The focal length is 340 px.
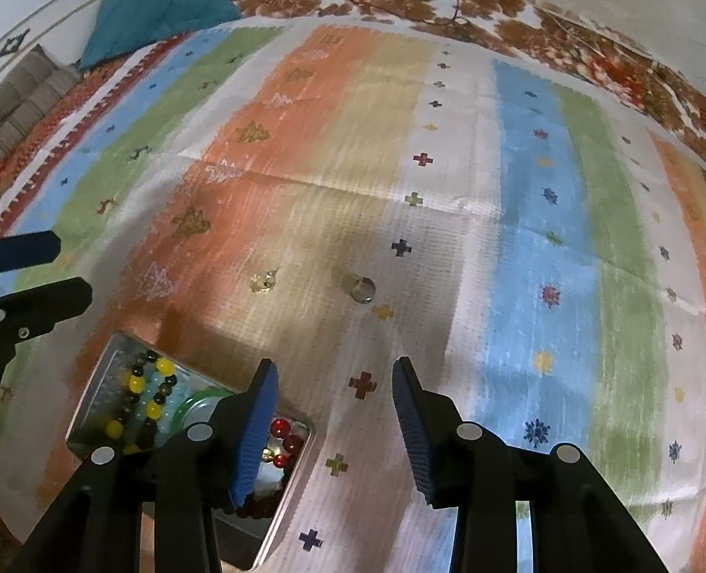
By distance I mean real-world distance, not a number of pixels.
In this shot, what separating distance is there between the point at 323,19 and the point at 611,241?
2.048 ft

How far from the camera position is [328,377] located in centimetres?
23.0

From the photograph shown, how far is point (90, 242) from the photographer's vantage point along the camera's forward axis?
27.9cm

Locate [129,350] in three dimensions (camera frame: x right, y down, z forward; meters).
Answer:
(-0.148, 0.043, 0.186)

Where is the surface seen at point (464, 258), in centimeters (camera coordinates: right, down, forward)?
(9.3, -2.3, 27.0)

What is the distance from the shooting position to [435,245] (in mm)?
277

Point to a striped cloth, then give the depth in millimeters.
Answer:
(534, 177), 319 millimeters

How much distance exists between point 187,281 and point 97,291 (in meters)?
0.099

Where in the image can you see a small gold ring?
[265,281]

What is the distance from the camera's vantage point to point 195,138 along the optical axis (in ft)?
1.128

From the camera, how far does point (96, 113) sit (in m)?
0.408

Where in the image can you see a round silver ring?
[361, 287]

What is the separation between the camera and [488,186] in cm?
30.8

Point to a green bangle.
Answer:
(193,402)

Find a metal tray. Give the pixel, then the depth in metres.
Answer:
[105, 369], 0.170 metres

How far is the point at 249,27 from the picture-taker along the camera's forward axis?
51.0cm

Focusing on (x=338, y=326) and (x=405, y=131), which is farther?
(x=405, y=131)

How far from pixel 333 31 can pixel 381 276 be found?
0.499m

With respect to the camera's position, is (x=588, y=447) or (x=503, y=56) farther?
(x=503, y=56)

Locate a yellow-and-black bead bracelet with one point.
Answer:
[141, 397]

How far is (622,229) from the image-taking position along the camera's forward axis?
294 millimetres

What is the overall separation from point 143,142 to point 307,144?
0.737 feet

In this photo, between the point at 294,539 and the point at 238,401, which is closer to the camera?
the point at 238,401
